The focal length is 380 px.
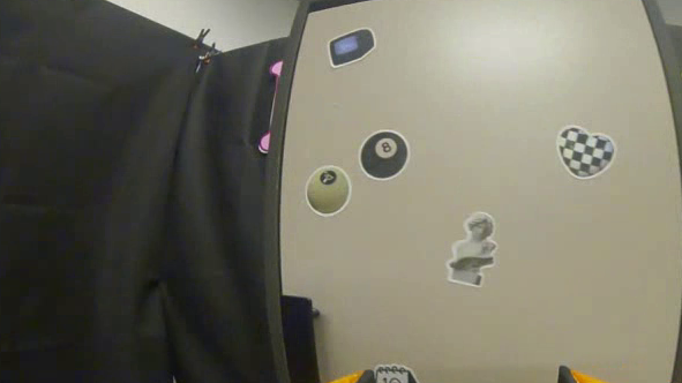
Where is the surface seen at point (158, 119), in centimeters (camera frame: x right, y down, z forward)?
(-58.2, -25.2, 103.1)

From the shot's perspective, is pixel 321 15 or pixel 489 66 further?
pixel 321 15

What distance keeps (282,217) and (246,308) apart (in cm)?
66.2

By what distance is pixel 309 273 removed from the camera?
335mm

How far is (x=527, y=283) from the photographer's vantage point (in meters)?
0.248

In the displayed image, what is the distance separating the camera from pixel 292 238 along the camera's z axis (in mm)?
348

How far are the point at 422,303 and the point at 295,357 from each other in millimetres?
125

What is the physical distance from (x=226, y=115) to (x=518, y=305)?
0.972 meters

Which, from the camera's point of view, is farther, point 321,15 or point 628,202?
point 321,15

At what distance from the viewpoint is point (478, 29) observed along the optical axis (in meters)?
0.302

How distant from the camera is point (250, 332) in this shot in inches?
35.25

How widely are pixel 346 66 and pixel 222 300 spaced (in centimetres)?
79.6

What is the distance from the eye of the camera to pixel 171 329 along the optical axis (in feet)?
3.058

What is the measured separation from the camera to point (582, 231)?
0.234 m

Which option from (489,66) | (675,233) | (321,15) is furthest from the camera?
(321,15)

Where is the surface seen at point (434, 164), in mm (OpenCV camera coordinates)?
(76, -26, 298)

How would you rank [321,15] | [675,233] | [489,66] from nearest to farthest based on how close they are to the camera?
[675,233] < [489,66] < [321,15]

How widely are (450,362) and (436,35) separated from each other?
1.111 feet

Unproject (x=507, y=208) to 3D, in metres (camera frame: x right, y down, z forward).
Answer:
(0.128, 0.014, 0.265)

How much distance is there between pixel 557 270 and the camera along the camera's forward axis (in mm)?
238

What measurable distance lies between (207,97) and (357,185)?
901 mm

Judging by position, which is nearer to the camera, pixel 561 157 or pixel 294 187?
pixel 561 157

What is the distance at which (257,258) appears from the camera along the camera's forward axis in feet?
3.023
